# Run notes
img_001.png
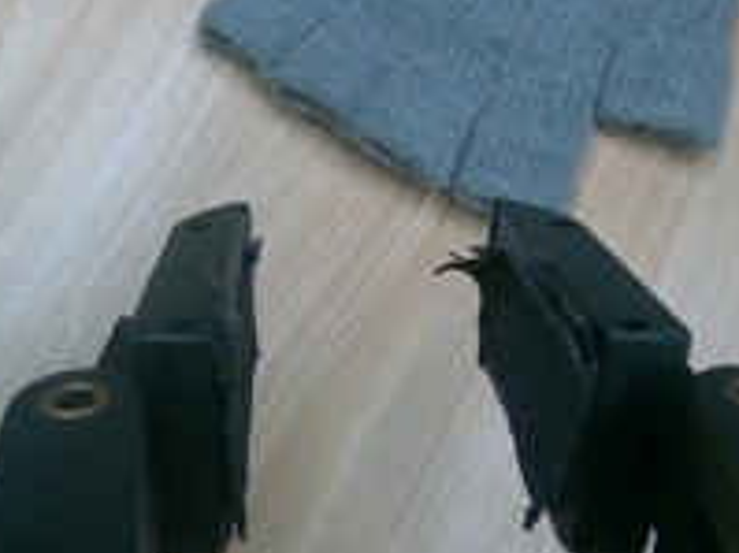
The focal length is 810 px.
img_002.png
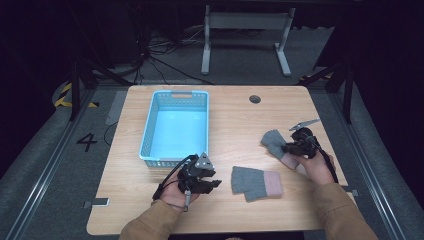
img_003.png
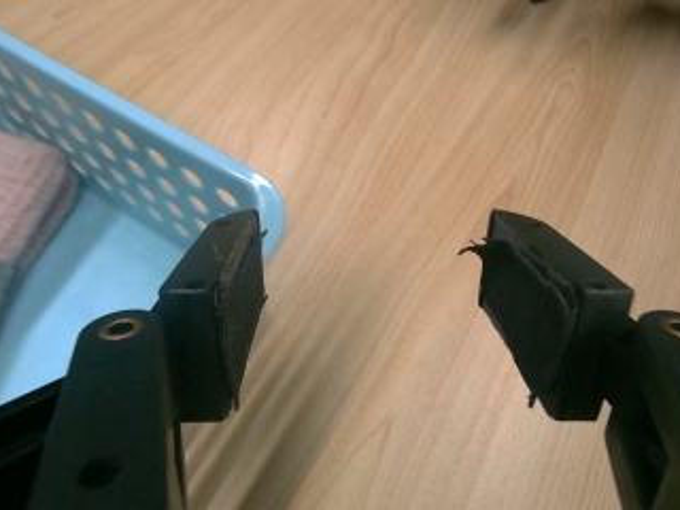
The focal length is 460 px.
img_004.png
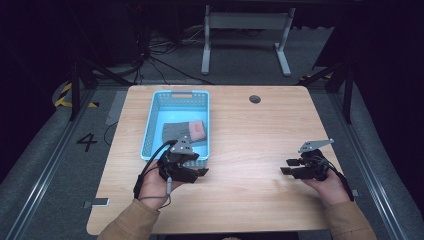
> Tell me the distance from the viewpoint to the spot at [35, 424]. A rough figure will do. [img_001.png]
About 7 centimetres from the camera.
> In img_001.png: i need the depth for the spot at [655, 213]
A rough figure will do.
Around 19 centimetres.
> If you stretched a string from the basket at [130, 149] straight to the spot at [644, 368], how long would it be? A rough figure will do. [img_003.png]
17 centimetres
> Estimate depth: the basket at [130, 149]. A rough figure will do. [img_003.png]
Maybe 17 centimetres.
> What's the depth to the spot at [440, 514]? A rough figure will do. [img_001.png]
15 centimetres or so.
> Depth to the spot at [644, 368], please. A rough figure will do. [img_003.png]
7 centimetres or so.
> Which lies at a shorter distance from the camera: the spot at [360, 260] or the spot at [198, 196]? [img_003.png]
The nearer one is the spot at [198, 196].
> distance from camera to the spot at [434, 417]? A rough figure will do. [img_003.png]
Somewhere near 20 centimetres.
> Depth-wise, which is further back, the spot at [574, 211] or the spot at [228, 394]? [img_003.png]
The spot at [574, 211] is further away.
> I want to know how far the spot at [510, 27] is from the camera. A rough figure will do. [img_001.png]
That's 20 centimetres.
